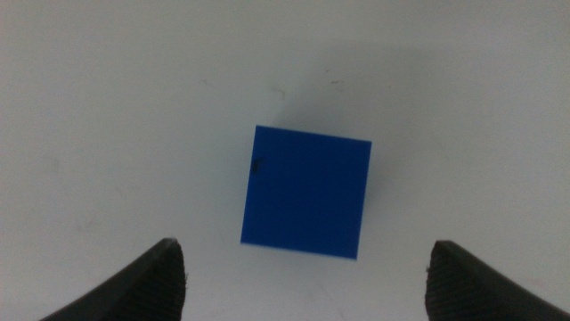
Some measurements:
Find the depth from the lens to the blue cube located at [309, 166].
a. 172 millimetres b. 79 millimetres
a
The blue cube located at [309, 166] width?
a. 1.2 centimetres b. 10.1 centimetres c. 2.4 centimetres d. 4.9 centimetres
d
